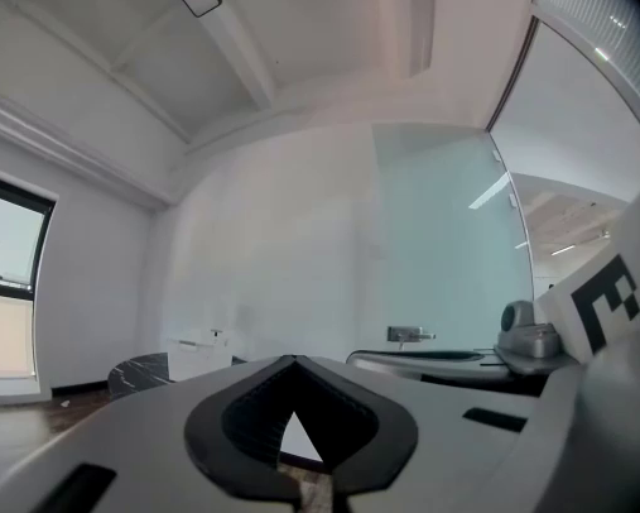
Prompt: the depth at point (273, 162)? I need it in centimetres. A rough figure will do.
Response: 140cm.

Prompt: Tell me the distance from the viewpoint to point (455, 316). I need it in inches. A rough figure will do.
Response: 37in.

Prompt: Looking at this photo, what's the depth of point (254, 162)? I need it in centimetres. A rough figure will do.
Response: 145cm.

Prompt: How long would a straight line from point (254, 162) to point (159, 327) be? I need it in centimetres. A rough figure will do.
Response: 173cm.

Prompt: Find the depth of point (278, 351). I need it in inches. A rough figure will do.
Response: 43in.

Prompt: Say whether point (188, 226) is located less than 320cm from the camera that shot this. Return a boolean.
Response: True

